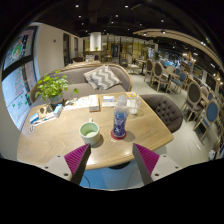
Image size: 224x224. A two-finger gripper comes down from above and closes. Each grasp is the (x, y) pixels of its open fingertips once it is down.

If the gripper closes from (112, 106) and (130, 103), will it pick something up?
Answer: Yes

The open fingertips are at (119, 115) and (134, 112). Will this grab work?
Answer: No

